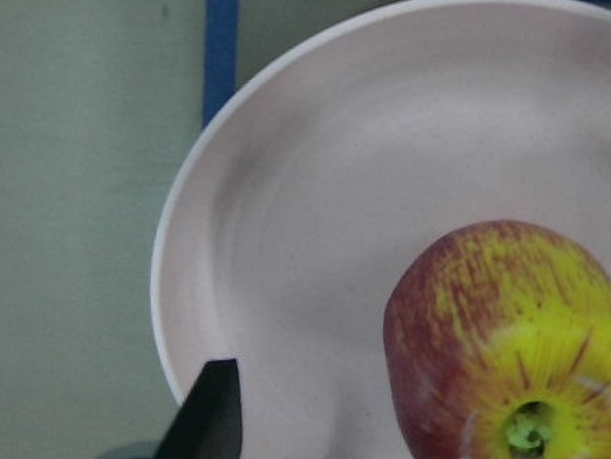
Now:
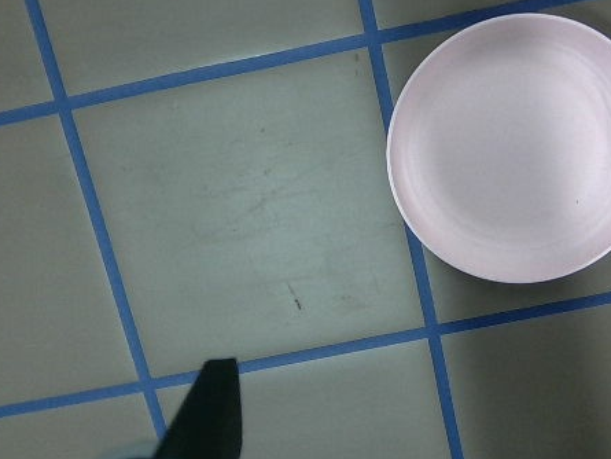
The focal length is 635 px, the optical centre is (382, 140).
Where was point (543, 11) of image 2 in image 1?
out of view
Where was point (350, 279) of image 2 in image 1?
[61, 420]
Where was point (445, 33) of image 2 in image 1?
out of view
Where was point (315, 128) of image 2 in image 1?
[40, 107]
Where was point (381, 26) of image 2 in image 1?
out of view
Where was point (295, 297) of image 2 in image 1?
out of view
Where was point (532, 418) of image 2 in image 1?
out of view
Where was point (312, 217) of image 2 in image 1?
[1, 287]
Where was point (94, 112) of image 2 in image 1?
out of view
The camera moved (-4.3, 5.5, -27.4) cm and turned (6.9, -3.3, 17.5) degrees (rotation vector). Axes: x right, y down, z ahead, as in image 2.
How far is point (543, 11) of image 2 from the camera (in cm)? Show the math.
Same point in image 1: out of view, so can't triangulate
Estimated depth ≈ 46.8 cm
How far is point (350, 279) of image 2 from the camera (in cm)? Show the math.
Same point in image 1: (61, 420)
Lens distortion: small
Corrected for the turn = (61, 420) rotated by (-6.9, 3.3, -17.5) degrees = (198, 592)
Parallax in y = 592 − 279 = 313 px
Pixels from centre = 592 − 140 = 452 px
Depth = (focal length × move down − pixels from centre × move ahead) / parallax = (635 × 5.5 − 452 × (-27.4)) / 313 = (3492.5 − (-12384.8)) / 313 = 15877.3 / 313 = 50.7 cm
